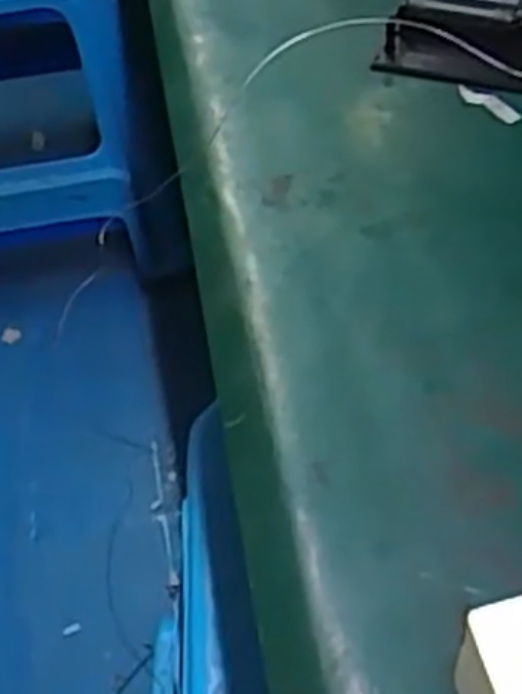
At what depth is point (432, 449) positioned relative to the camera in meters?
0.36

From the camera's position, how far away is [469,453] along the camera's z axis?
356mm

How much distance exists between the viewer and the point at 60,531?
1.21 meters

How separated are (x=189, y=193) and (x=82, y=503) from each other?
830 millimetres

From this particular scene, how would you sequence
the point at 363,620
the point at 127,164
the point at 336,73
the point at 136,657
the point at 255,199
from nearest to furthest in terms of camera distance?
1. the point at 363,620
2. the point at 255,199
3. the point at 336,73
4. the point at 136,657
5. the point at 127,164

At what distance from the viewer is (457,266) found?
415 mm

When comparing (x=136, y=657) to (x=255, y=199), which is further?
(x=136, y=657)

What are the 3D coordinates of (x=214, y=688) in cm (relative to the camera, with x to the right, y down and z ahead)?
(-2.4, 17.9, 57.8)

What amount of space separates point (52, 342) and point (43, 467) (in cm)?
18.9

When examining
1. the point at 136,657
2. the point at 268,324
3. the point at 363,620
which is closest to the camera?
the point at 363,620

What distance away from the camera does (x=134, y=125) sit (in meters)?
1.26

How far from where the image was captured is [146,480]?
4.076ft

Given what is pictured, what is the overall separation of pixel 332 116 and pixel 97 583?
80.3 cm

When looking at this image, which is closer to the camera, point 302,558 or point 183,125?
point 302,558

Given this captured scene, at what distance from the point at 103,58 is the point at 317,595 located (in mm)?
1002

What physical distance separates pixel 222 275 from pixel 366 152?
9.4 centimetres

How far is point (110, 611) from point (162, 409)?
0.28m

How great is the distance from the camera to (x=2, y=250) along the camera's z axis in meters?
1.36

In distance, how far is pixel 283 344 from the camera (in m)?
0.39

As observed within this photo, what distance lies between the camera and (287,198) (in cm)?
44.2

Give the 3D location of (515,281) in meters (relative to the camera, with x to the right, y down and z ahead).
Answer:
(0.097, -0.025, 0.402)

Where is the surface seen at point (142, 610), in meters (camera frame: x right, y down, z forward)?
(-0.124, 0.273, 1.139)

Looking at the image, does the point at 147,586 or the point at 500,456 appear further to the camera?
the point at 147,586
